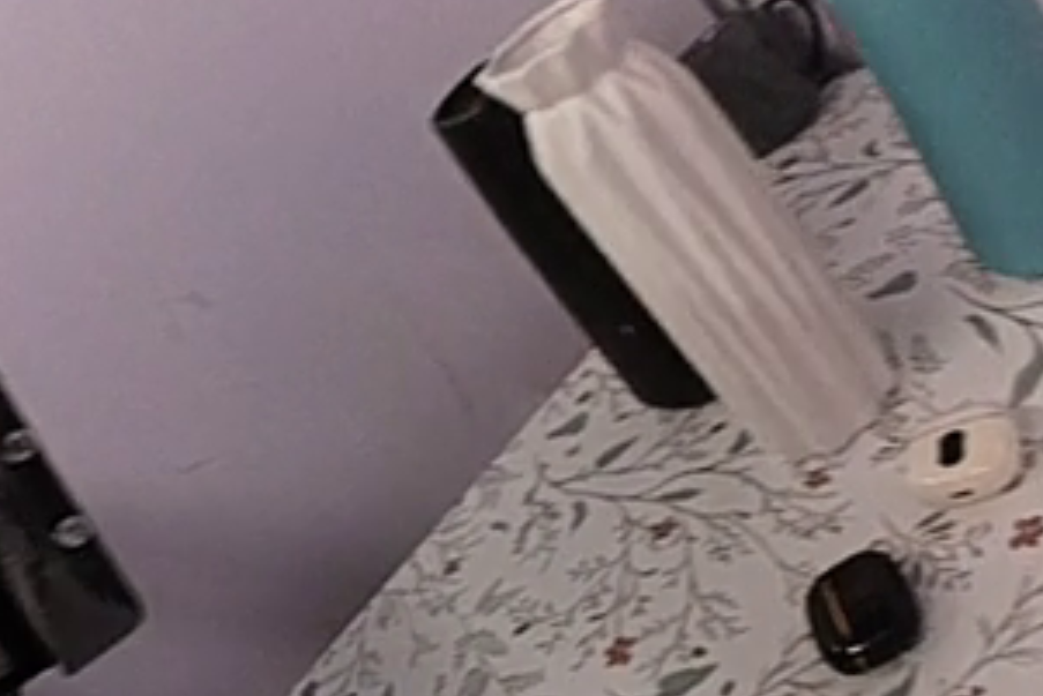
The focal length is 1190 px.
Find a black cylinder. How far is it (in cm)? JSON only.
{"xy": [466, 136], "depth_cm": 57.9}
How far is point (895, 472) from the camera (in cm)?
52.6
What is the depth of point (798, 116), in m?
0.809
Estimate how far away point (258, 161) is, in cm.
73.7
